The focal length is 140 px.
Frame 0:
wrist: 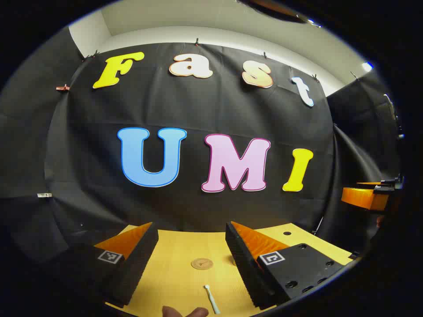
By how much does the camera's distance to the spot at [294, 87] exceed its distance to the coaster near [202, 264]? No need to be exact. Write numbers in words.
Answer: Two hundred eighty-seven millimetres
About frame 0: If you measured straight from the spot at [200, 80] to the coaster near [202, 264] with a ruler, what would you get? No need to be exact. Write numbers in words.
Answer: One thousand eight millimetres
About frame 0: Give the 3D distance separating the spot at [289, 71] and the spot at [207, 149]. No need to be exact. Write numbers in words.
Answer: Nine hundred eleven millimetres
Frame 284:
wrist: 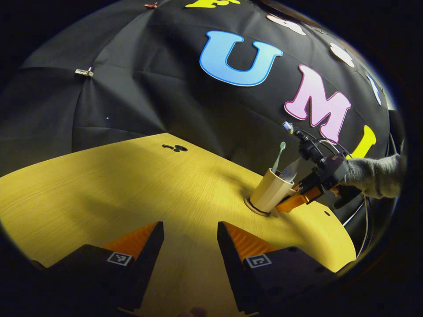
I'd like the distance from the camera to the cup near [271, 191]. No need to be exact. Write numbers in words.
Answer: Three hundred seven millimetres
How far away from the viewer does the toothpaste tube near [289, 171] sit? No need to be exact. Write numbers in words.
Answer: Three hundred six millimetres
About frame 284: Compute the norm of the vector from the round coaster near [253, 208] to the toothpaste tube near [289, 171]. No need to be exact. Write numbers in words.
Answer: One hundred thirty-seven millimetres
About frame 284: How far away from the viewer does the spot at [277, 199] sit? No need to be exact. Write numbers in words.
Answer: Three hundred six millimetres
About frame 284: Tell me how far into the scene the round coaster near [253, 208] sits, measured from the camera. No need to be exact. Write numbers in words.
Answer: Three hundred twenty-six millimetres
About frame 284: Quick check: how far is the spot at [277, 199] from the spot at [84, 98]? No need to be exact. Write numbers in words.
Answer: Eight hundred forty-four millimetres
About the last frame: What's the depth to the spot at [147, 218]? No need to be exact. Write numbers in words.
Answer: One hundred seventy-four millimetres
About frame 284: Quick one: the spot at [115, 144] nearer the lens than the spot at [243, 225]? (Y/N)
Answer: N
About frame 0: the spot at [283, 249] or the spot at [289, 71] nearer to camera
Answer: The spot at [283, 249]
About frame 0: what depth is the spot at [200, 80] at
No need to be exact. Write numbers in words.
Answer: Six hundred forty-two millimetres
